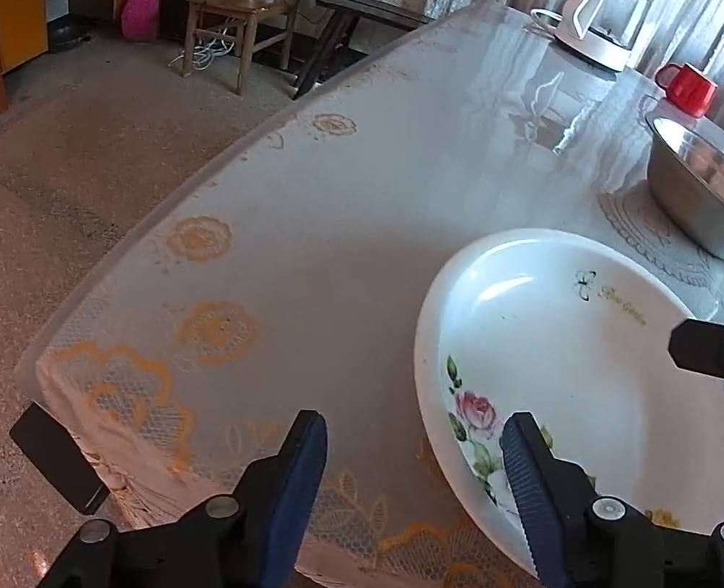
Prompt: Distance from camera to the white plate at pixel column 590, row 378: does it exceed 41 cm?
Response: No.

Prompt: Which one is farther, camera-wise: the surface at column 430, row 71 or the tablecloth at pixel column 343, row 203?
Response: The farther one is the surface at column 430, row 71.

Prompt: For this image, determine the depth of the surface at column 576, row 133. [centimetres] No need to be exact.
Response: It's 34 cm away.

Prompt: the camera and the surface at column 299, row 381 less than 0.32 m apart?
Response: Yes.

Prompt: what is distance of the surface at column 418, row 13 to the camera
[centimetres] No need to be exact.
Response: It's about 172 cm away.

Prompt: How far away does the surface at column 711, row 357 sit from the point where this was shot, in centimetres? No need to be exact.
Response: 12 cm or so.

